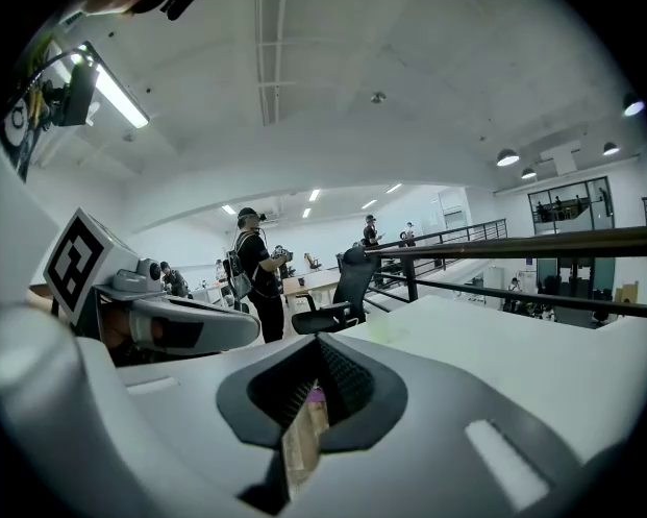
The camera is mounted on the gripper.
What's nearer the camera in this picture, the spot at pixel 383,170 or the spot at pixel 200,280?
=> spot at pixel 383,170
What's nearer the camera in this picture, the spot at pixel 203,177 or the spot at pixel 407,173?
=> spot at pixel 203,177
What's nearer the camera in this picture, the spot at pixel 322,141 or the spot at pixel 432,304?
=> spot at pixel 432,304
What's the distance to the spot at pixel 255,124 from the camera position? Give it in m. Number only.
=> 2.04
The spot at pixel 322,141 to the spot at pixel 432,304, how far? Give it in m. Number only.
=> 2.82
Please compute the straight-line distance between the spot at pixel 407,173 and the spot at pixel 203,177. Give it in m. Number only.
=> 3.72
